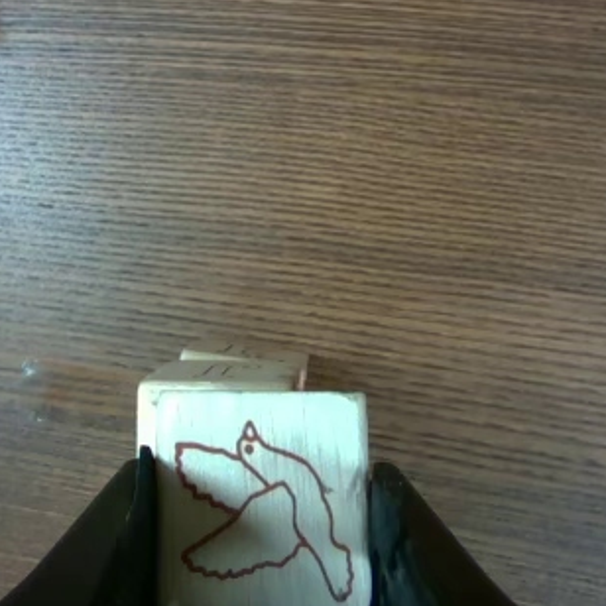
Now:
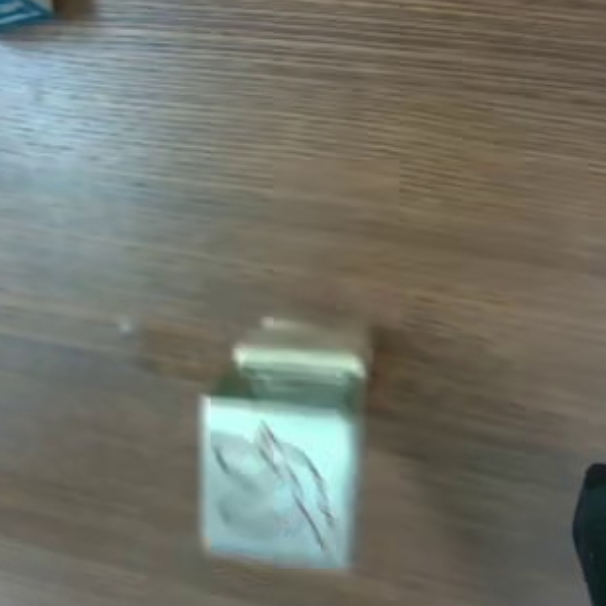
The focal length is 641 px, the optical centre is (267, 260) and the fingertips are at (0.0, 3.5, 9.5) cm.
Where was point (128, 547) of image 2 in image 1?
out of view
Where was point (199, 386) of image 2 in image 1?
[116, 435]
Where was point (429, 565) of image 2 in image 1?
out of view
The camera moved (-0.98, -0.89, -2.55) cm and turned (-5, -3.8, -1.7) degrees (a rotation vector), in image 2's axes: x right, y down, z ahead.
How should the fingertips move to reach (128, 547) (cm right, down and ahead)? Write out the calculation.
Match in image 1: out of view, so can't triangulate
Estimated depth ~ 22.9 cm
Right of the camera ~ -5.0 cm
Down from the camera ~ 10.4 cm
Offset = (right, down, depth) - fingertips = (-5.0, 10.4, 22.9) - (0.0, 3.5, 9.5) = (-5.0, 6.9, 13.4) cm
Between the fingers? no
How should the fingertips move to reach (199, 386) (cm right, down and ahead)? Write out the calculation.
Match in image 1: (116, 435)
Lens distortion: small
Corrected for the turn = (116, 435) rotated by (5, 3.8, 1.7) degrees = (159, 370)
Parallax in x = 159 - 199 = -40 px
Pixels from centre = 159 - 267 = -108 px
Depth = (focal length * move right - pixels from centre * move ahead) / parallax = (641 * (-0.98) - (-108) * (-2.55)) / (-40) = (-628.18 - 275.4) / (-40) = -903.58 / (-40) = 22.6 cm
Right of the camera = (x - centre x) * depth / focal length = (199 - 267) * 22.6 / 641 = -2.4 cm
Down from the camera = (y - centre y) * depth / focal length = (386 - 260) * 22.6 / 641 = 4.4 cm
Offset = (right, down, depth) - fingertips = (-2.4, 4.4, 22.6) - (0.0, 3.5, 9.5) = (-2.4, 0.9, 13.1) cm
Between the fingers? no
